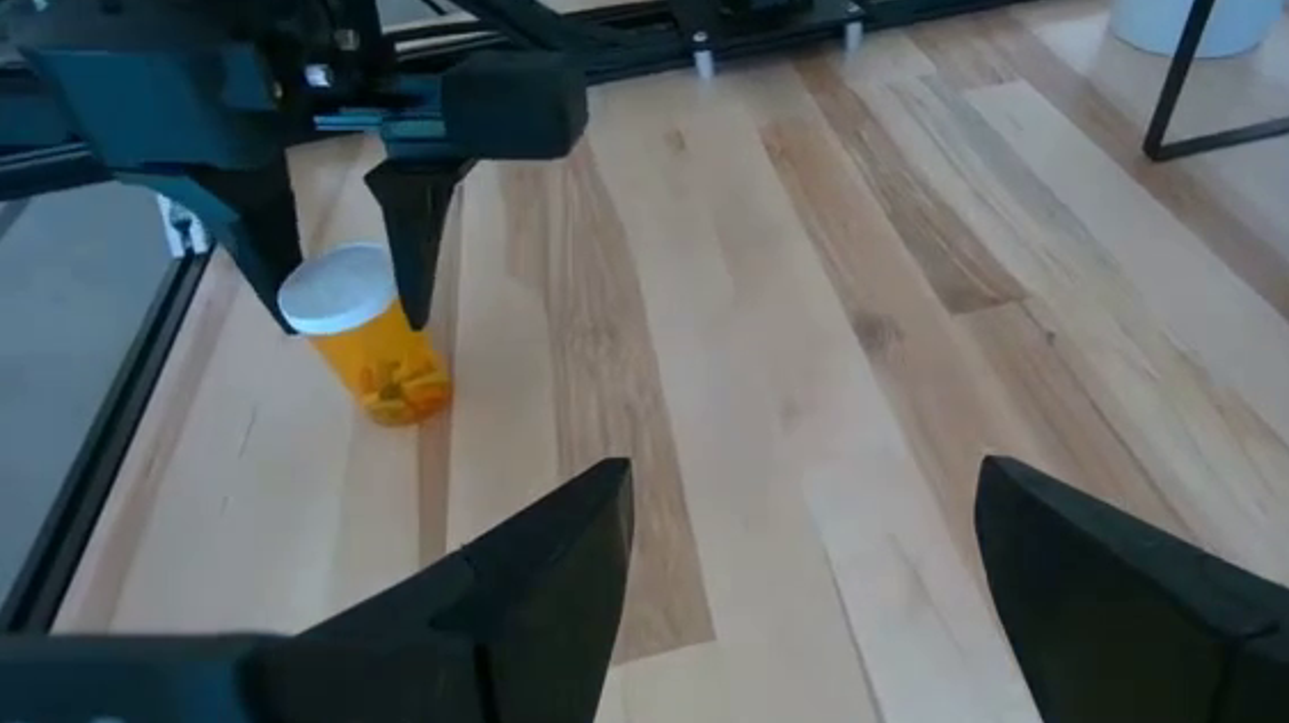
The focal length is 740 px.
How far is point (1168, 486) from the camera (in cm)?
26.4
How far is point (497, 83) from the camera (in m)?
0.236
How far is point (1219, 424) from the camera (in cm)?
28.0
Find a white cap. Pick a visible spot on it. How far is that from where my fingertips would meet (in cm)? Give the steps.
Where the fingertips would meet: at (813, 489), depth ≈ 10.9 cm
White cap: at (335, 291), depth ≈ 27.7 cm
Ahead = object depth - fingertip depth = 27.7 - 10.9 = 16.8 cm
Right of the fingertips ≈ -16.4 cm
Down from the fingertips ≈ -4.6 cm
Total distance = √(ahead² + right² + down²) = √(16.8² + (-16.4)² + (-4.6)²) = 23.9 cm
